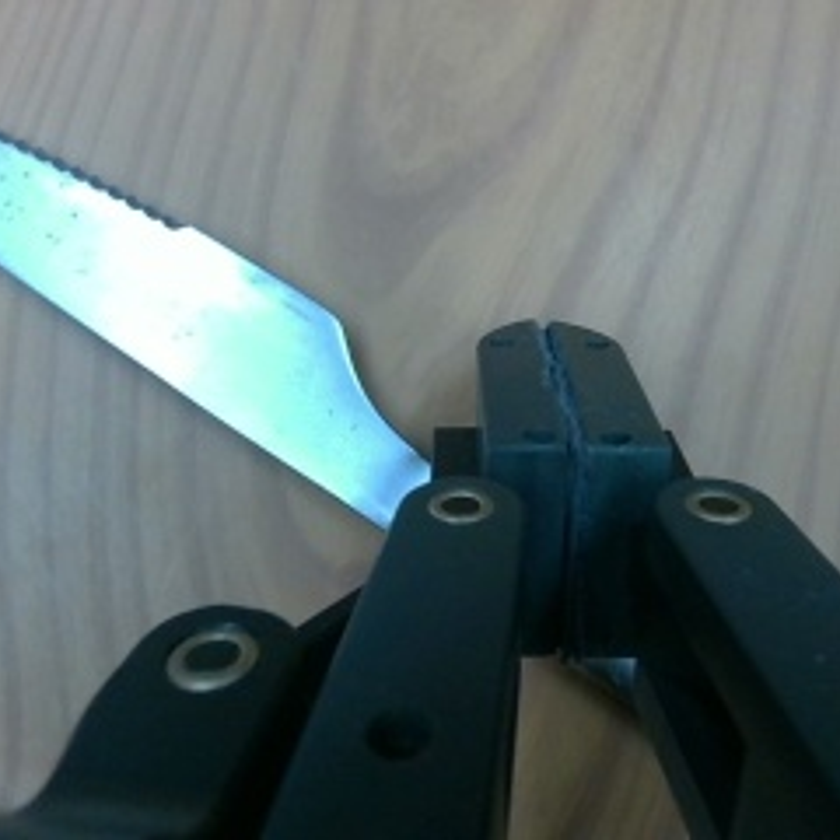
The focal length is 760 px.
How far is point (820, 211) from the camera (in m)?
0.12
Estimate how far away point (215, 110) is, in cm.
11.7
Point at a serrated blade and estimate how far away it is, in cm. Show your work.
Position in the image: (113, 292)
Edges: (61, 306), (131, 205)
Size in the image = √((131 - 61)² + (306 - 205)²) = 123 px
True size ≈ 1.8 cm
Distance from the camera = focal length · true size / size in the image = 760 · 1.8 / 123 = 11.1 cm
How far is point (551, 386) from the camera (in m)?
0.09
